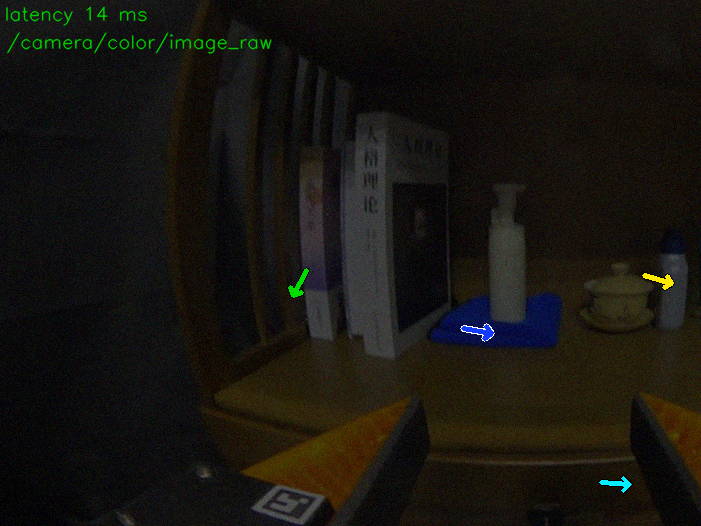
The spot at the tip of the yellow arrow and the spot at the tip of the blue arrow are 0.206 meters apart.
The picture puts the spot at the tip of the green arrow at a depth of 0.450 meters.
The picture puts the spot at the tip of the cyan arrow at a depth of 0.199 meters.
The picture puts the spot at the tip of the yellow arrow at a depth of 0.357 meters.
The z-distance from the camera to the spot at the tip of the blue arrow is 0.414 meters.
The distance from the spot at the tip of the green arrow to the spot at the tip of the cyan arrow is 0.360 meters.
